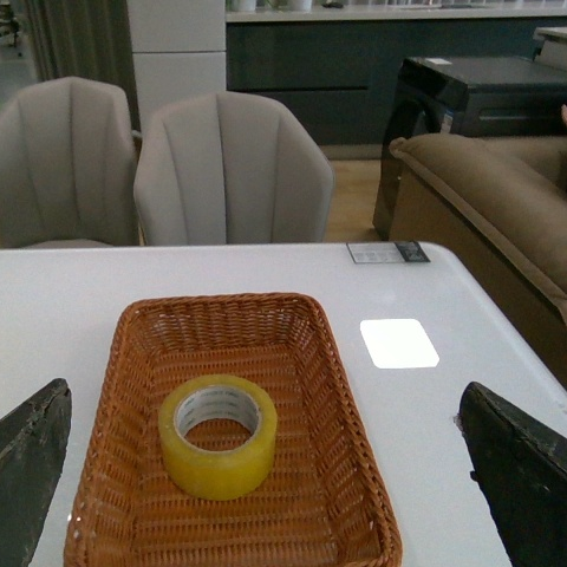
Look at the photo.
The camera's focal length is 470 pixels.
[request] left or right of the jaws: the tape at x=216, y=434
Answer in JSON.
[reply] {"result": "left"}
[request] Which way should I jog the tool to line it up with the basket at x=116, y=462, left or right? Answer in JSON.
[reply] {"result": "left"}
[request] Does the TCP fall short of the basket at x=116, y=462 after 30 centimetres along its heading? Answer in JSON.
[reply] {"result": false}
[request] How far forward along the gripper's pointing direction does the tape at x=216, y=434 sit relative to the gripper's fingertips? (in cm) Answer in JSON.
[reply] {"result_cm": 27}
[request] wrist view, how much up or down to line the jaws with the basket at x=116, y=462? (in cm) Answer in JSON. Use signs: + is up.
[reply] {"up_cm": -27}
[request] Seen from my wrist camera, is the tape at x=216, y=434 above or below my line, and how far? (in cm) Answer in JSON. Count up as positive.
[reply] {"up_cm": -30}
